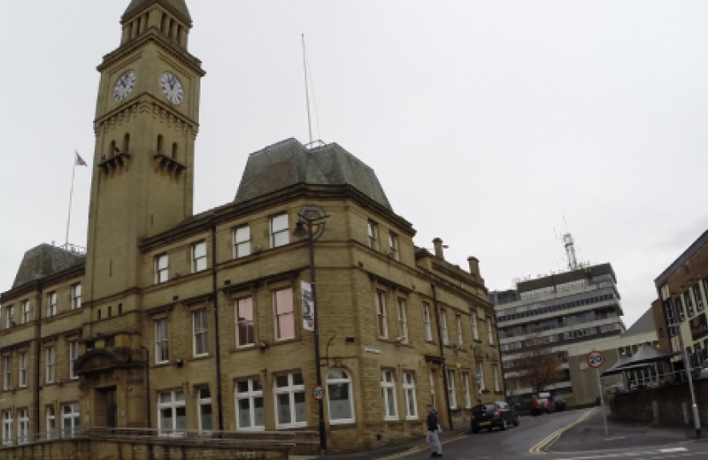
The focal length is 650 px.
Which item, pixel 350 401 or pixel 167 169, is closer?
pixel 350 401

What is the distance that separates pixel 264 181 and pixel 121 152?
34.7 ft

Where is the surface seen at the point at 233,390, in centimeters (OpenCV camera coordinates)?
(-581, 774, 3112)

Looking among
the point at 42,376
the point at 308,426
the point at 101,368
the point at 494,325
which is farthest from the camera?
the point at 494,325

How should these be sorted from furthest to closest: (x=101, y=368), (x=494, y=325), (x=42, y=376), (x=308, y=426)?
1. (x=494, y=325)
2. (x=42, y=376)
3. (x=101, y=368)
4. (x=308, y=426)

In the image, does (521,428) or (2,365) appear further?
(2,365)

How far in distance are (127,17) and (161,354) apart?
77.7 feet

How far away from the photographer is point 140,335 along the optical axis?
3559cm

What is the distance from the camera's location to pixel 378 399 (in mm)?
29484

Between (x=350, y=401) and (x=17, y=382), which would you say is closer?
(x=350, y=401)

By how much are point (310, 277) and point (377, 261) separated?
4.35m

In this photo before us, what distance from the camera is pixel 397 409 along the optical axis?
3127 centimetres

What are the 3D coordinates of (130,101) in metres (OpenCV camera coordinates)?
(-13.96, -8.00, 40.31)

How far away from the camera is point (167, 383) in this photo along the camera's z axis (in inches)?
1328

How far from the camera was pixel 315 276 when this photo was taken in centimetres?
2988

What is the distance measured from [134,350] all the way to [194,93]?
722 inches

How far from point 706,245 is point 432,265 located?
1534 cm

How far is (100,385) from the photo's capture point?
1379 inches

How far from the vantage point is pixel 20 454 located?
35562mm

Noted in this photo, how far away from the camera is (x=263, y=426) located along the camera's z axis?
29938 mm

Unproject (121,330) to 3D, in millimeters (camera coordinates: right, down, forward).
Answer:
(-12659, 5505, 35219)

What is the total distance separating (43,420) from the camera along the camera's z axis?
4103cm

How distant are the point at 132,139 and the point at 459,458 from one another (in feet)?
93.3
